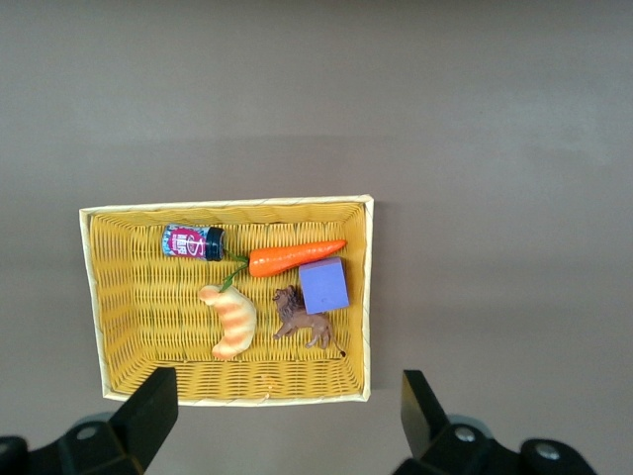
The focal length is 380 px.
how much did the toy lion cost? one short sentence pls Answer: I can't tell the lion's price from a photo.
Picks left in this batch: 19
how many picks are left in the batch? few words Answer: 19 picks left
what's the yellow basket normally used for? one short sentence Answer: It's normally used for holding or carrying small items.
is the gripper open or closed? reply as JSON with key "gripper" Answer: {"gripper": "open"}
If I'm looking through this camera, how far away is the yellow basket at (100, 297)? (in m) Roughly is fine. Answer: about 0.53 m
Looking at this photo, is the spot at (514, 15) or the spot at (384, 407) farther from where the picture was taken? Answer: the spot at (384, 407)
